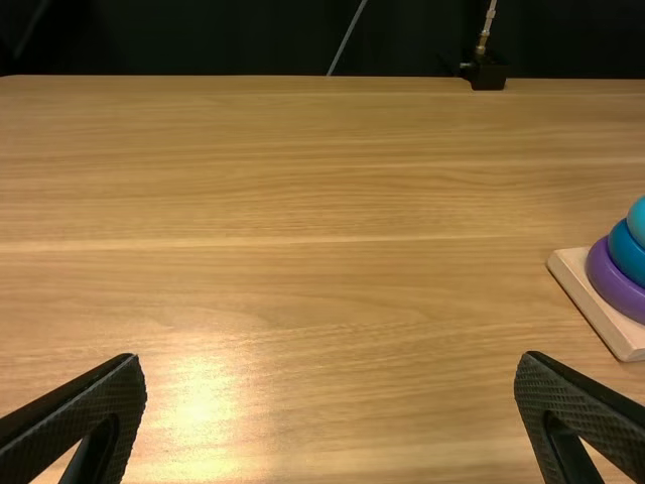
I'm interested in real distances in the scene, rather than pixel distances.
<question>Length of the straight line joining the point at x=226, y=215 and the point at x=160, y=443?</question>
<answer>18cm</answer>
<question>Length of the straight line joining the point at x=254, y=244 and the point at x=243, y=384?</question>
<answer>12cm</answer>
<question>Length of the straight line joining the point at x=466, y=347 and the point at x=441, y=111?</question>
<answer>35cm</answer>
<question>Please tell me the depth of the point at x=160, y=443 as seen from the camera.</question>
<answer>20cm</answer>
